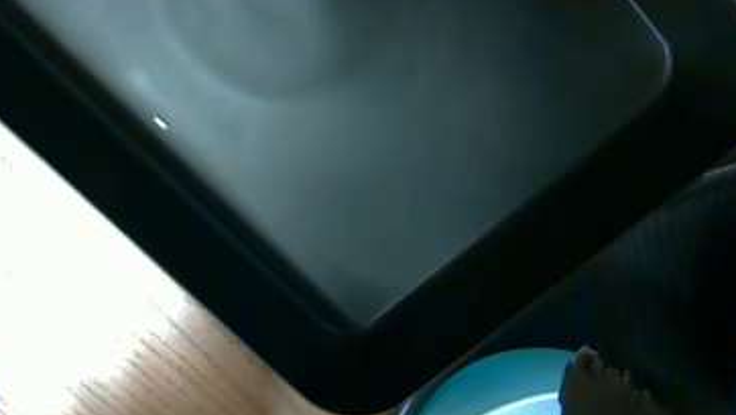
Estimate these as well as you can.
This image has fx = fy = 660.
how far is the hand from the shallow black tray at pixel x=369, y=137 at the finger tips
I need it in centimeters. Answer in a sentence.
The distance from the fingertips to the shallow black tray at pixel x=369, y=137 is 16.2 cm.
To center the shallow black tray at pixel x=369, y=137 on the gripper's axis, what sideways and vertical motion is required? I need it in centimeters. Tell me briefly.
It's 3.4 cm to the right and 3.3 cm down.
